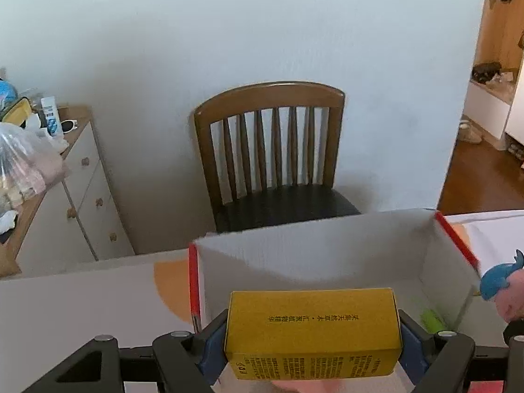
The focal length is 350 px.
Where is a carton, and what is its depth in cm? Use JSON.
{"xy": [313, 332], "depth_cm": 12.3}
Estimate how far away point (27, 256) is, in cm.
44.6
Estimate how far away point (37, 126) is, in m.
0.60
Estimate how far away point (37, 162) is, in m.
0.51
